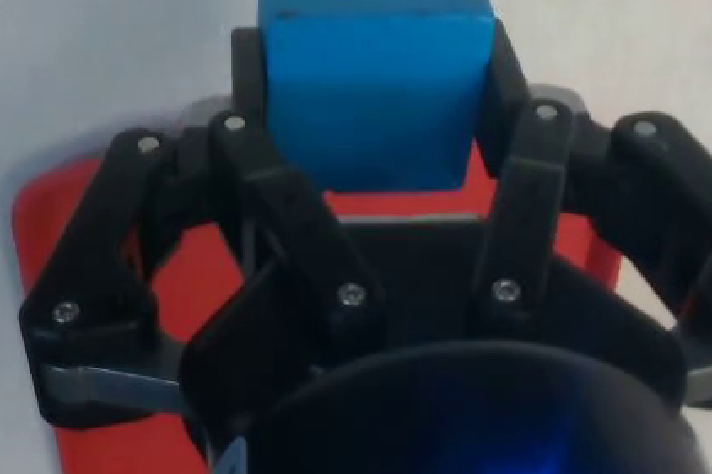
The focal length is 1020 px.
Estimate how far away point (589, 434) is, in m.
0.111
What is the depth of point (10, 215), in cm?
44.6
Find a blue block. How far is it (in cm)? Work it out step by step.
Location: (375, 16)
Opposite edges: (266, 61), (489, 57)
Apparent size = sqrt((489 - 266)**2 + (61 - 57)**2) = 223 px
Real size ~ 4.2 cm
Distance = focal length * real size / apparent size = 1020 * 4.2 / 223 = 19.2 cm
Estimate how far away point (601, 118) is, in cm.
42.4
